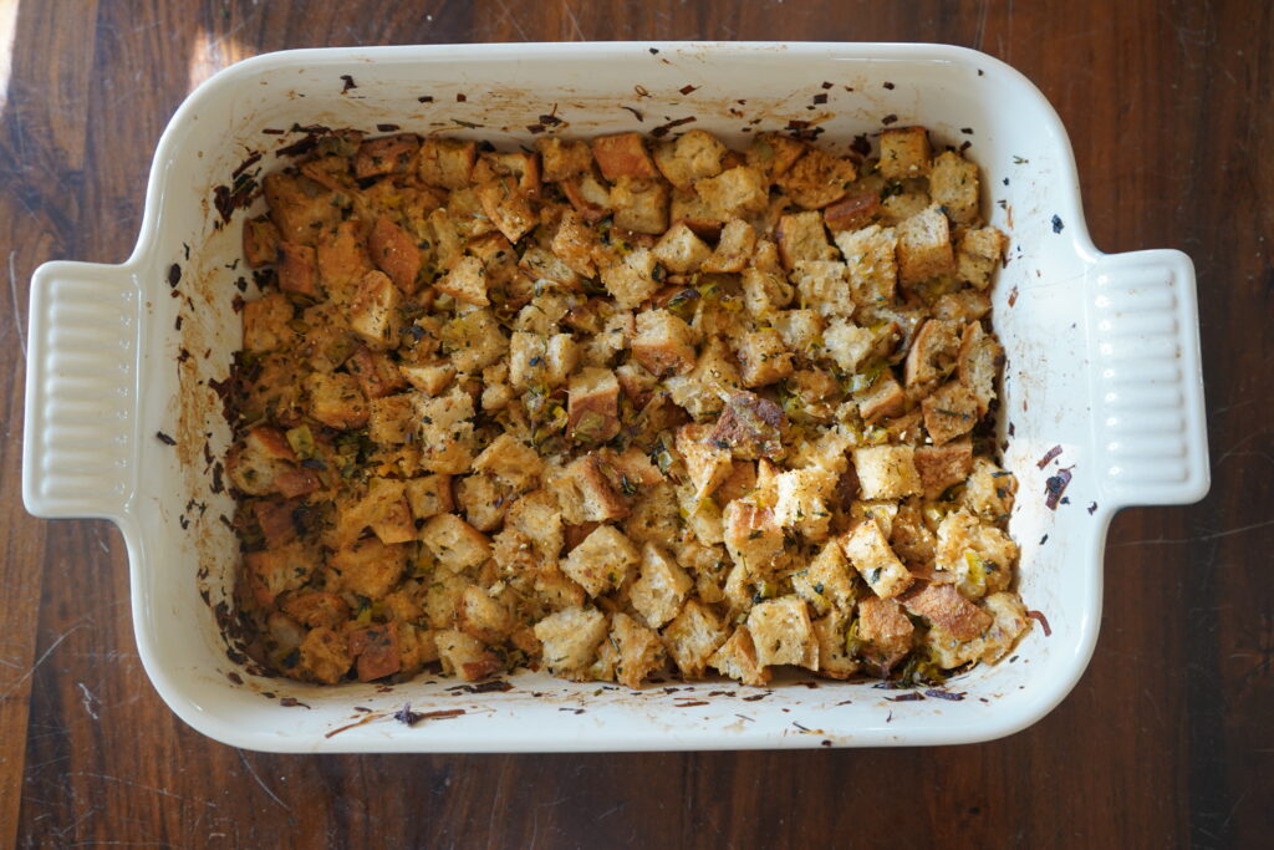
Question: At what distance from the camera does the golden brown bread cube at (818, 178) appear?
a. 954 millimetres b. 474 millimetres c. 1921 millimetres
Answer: b

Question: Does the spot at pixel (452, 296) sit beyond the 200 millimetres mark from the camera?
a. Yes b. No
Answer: a

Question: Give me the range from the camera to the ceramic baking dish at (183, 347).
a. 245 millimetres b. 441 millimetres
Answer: b

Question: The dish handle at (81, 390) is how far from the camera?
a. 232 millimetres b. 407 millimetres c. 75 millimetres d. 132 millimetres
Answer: b

